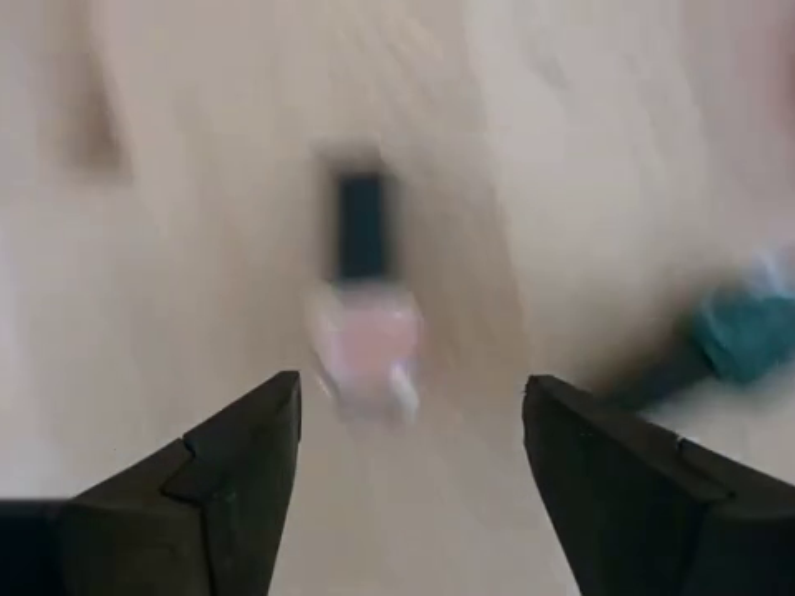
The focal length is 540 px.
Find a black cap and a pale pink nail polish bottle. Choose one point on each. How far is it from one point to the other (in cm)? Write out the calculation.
Black cap: pixel (363, 201), depth ≈ 13.5 cm
Pale pink nail polish bottle: pixel (363, 307), depth ≈ 13.9 cm
Difference in the image plane ≈ 2.7 cm
Depth difference = 13.9 - 13.5 = 0.4 cm
Distance = √(difference in the image plane² + depth difference²) = √(2.7² + 0.4²) = 2.7 cm
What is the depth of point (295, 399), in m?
0.097
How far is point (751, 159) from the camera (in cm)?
11.9
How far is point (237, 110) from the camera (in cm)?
13.8
